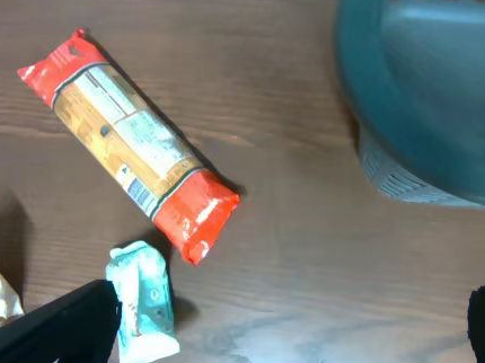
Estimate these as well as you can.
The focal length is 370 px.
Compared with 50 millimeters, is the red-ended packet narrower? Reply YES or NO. NO.
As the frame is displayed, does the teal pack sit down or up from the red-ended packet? Down.
